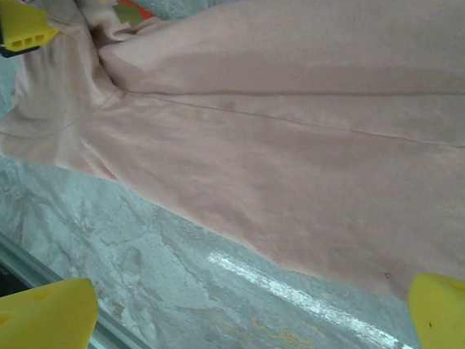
1. Work out how far the gripper fingertips are from the pink cloth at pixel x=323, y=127. Roughly is fine.
Distance from the fingertips to the pink cloth: 7 in.
